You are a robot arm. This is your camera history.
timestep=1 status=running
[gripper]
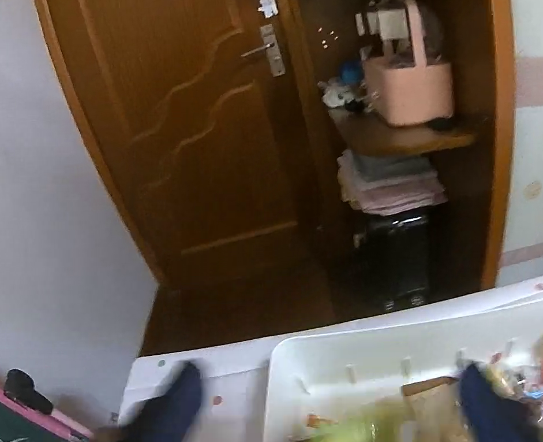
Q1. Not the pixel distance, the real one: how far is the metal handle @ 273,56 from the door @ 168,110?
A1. 42.7 centimeters

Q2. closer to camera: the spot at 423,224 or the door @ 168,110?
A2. the spot at 423,224

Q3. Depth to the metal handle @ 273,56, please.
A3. 114.0 centimeters

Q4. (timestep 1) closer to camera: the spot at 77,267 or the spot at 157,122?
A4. the spot at 77,267

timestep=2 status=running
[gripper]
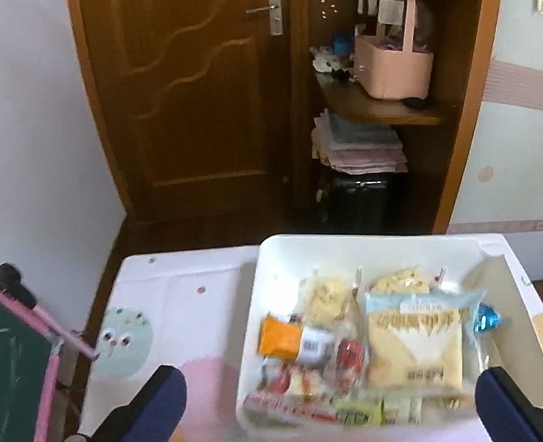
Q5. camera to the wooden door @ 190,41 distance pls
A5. 122.4 centimeters

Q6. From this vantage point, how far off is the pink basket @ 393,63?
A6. 83.7 centimeters

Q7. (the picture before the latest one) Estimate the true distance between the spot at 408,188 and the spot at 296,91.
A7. 53.1 centimeters

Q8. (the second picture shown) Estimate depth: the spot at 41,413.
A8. 47.5 centimeters

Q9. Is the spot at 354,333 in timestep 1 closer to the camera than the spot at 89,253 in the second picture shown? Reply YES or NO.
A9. YES

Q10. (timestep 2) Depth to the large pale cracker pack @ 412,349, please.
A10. 33.1 centimeters

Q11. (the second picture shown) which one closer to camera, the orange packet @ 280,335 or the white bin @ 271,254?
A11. the orange packet

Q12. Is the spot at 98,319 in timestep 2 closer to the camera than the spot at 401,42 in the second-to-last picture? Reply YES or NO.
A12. NO

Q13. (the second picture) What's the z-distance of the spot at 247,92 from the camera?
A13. 136.8 centimeters

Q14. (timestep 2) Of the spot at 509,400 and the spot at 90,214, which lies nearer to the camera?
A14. the spot at 509,400

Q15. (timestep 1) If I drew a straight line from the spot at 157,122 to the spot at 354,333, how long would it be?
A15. 119.5 centimeters

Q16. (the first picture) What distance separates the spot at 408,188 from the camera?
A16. 100.6 centimeters

